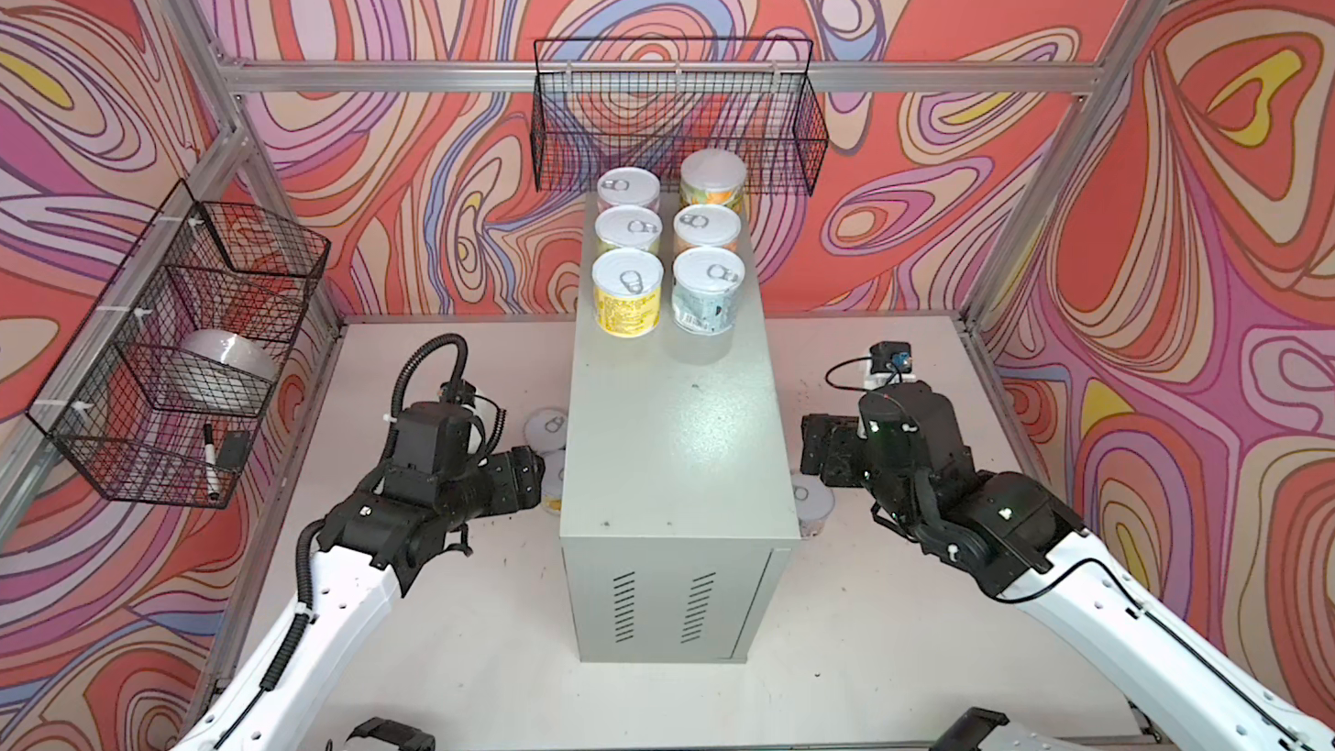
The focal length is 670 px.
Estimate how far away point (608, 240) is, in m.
0.743
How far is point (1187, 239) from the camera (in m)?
0.804
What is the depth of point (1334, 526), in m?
0.637
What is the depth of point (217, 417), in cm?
78.5
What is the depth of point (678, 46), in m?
0.926
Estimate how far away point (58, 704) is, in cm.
65.2
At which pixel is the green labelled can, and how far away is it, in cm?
(623, 226), 76.0 cm
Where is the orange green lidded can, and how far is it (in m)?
(717, 176), 0.783 m
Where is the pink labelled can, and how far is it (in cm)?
(623, 185), 80.7 cm
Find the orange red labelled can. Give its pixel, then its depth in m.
(699, 225), 0.761 m
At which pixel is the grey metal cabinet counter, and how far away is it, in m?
(678, 515), 0.589 m
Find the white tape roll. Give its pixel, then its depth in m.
(231, 363), 0.730 m
